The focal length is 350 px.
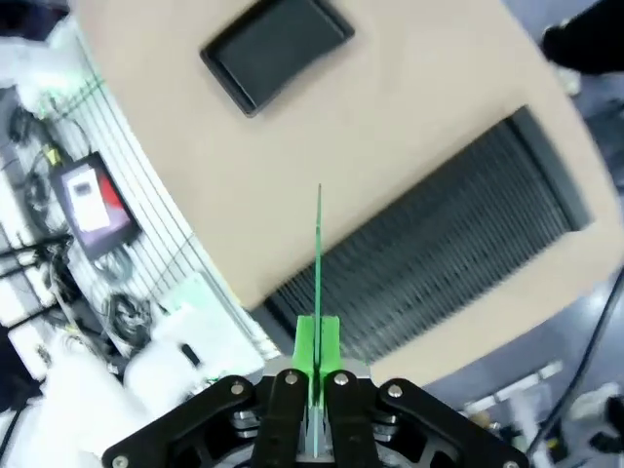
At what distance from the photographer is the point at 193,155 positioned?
517 mm

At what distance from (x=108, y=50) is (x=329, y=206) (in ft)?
1.69

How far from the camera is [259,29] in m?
0.45

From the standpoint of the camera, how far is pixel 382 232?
0.46 meters

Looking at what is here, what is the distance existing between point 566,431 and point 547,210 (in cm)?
182.5

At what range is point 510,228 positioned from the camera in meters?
0.41

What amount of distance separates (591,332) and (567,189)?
1.37 meters

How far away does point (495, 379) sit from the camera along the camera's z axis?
1.37m

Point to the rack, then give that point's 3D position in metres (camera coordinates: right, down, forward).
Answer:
(440,244), at (0.170, 0.001, 0.442)

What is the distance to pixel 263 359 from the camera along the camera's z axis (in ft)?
2.40

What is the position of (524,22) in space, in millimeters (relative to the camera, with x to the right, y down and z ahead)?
(845, -880, 1001)

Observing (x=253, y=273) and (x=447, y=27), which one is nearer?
(x=447, y=27)

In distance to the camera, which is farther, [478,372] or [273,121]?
[478,372]

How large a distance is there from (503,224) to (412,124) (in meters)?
0.18

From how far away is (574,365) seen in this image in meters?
1.25

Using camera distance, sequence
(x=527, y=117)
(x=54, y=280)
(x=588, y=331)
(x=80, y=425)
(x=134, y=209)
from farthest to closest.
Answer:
(x=588, y=331) → (x=54, y=280) → (x=134, y=209) → (x=80, y=425) → (x=527, y=117)

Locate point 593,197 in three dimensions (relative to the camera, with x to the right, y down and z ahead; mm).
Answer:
(409, -67, 386)

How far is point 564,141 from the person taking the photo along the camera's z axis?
1.255ft
